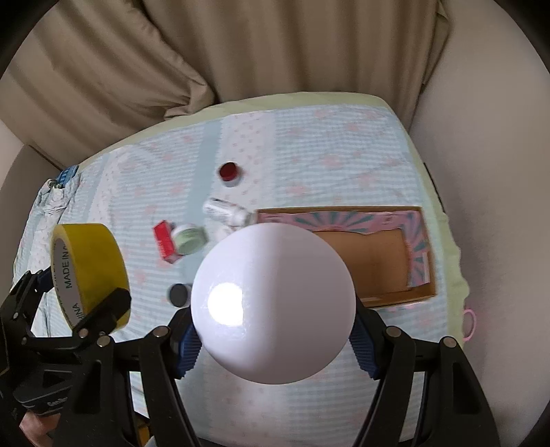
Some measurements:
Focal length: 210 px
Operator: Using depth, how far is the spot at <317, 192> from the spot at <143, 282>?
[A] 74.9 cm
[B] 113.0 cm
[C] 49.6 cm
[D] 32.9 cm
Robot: C
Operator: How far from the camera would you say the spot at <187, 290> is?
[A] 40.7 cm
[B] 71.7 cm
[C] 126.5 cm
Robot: A
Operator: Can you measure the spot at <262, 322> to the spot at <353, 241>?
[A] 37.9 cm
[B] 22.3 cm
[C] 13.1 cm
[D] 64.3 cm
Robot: A
